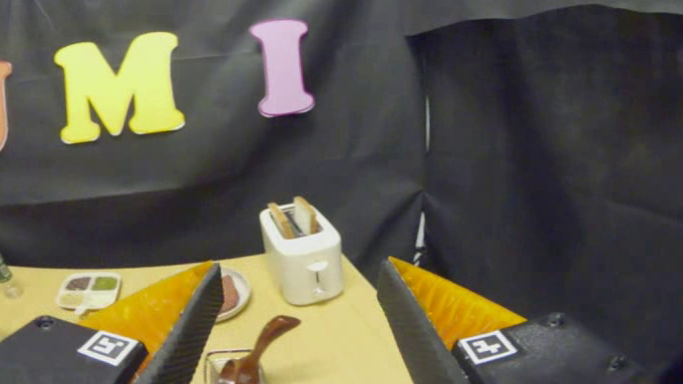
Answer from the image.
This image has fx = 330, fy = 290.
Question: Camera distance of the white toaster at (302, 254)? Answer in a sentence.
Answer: The camera sees the white toaster at (302, 254) at a depth of 57.1 centimeters.

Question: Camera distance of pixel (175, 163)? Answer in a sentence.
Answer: The camera sees pixel (175, 163) at a depth of 78.3 centimeters.

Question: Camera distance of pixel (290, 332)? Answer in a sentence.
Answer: The camera sees pixel (290, 332) at a depth of 54.5 centimeters.

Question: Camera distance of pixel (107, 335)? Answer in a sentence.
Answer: The camera sees pixel (107, 335) at a depth of 6.6 centimeters.

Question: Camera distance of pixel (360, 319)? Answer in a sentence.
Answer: The camera sees pixel (360, 319) at a depth of 57.8 centimeters.

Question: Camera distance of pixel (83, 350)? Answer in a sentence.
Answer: The camera sees pixel (83, 350) at a depth of 5.5 centimeters.

